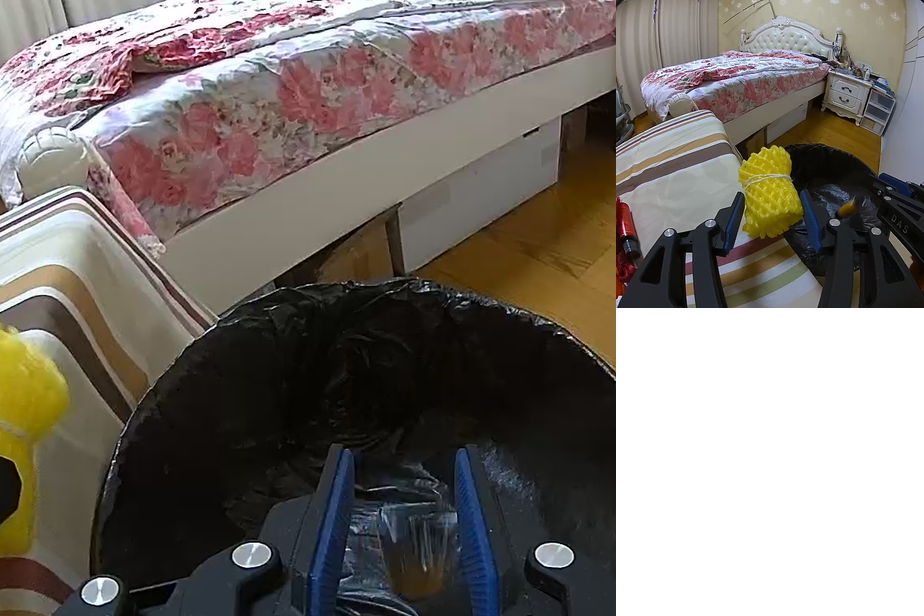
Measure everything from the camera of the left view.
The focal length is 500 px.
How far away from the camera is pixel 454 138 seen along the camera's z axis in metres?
0.959

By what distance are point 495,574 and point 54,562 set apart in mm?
159

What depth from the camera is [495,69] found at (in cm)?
91.8

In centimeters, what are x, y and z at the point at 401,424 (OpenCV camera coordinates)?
(6.1, 7.6, 32.1)

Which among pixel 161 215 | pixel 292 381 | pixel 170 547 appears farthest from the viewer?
pixel 161 215

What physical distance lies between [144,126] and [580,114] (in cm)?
140.2

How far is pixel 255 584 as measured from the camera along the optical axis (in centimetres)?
7.0

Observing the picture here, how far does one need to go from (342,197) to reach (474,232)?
49.4cm

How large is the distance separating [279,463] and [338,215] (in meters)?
0.633

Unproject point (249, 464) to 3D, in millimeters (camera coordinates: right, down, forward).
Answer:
(-38, 94, 296)

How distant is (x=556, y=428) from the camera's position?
235 mm

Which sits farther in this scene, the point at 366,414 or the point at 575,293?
the point at 575,293

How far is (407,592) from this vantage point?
0.252m

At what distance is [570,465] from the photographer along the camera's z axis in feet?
0.728

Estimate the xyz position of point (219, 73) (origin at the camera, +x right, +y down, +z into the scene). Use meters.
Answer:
(-0.134, -0.320, 0.636)

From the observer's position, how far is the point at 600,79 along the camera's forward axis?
1198mm

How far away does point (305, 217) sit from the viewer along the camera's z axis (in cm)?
83.5

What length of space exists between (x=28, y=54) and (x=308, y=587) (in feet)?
6.817

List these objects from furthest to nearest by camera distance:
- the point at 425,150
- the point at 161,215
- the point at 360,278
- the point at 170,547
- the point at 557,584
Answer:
1. the point at 360,278
2. the point at 425,150
3. the point at 161,215
4. the point at 170,547
5. the point at 557,584

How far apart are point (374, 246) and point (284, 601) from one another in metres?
0.979

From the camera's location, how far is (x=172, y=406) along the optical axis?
0.865ft

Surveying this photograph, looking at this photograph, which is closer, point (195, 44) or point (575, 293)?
point (195, 44)

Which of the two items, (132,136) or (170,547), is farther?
(132,136)
